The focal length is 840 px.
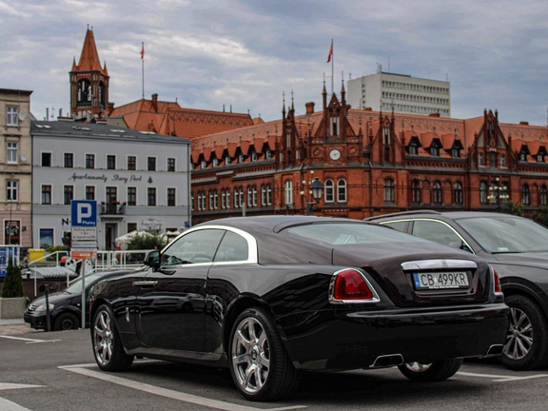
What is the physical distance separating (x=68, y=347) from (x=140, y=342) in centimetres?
443

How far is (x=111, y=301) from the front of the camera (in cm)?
844

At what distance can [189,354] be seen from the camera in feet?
23.5

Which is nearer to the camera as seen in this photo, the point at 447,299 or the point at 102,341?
the point at 447,299

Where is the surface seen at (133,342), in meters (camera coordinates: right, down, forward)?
(-1.34, 1.31, 8.00)

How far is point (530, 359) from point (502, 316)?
1924mm

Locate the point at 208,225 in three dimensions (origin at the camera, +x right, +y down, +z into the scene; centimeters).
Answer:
(-59, 19, 762)

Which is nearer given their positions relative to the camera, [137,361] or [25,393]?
[25,393]

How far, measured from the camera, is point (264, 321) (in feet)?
20.4

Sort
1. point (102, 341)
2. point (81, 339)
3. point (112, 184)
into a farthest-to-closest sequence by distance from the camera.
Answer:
point (112, 184), point (81, 339), point (102, 341)

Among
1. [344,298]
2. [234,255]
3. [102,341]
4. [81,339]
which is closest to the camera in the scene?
[344,298]

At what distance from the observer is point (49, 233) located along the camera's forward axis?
63.9 m

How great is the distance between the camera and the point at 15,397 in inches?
262

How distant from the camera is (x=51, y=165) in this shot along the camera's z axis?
209 feet

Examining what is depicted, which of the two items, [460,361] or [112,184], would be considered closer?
[460,361]

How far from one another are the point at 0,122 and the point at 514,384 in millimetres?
58320

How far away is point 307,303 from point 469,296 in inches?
50.6

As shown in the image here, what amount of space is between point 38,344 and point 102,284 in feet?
14.9

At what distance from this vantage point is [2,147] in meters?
60.9

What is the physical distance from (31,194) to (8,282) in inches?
1509

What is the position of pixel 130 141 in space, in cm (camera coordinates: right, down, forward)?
(-1164, -522, 6816)

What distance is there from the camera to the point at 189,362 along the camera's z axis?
7182 mm

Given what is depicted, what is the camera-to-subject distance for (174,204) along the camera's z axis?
7048cm
